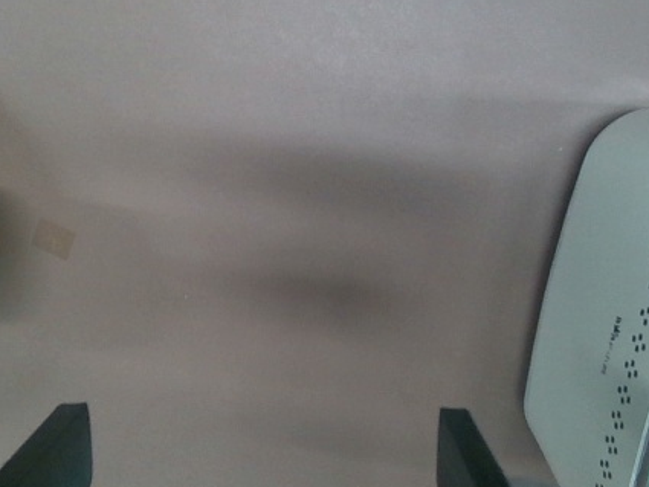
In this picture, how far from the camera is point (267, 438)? Roughly 466 millimetres.
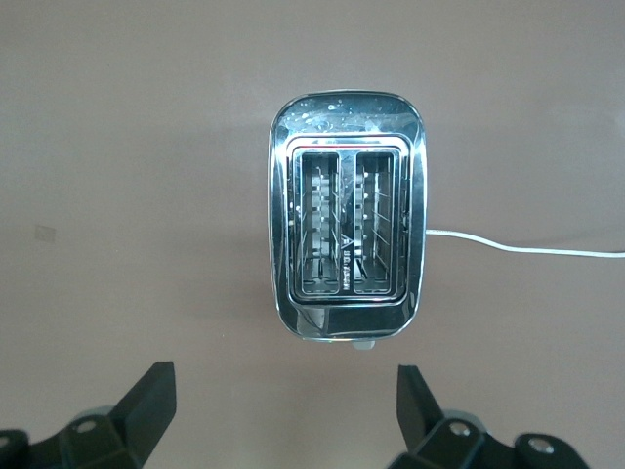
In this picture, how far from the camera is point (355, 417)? Roughly 606 millimetres.
